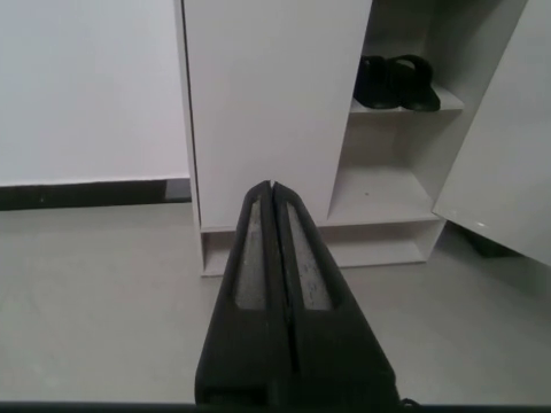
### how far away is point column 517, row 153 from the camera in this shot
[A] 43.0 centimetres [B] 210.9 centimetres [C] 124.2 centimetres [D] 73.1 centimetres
[D]

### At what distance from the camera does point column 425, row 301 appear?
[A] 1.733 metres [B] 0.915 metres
[B]

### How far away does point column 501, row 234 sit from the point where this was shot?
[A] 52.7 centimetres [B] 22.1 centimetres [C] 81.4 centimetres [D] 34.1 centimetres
[C]

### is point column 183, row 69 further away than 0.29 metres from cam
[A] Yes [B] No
[A]

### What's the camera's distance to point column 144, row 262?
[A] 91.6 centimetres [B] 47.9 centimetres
[A]

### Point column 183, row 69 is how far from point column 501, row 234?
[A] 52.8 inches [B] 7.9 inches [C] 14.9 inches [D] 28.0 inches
[D]

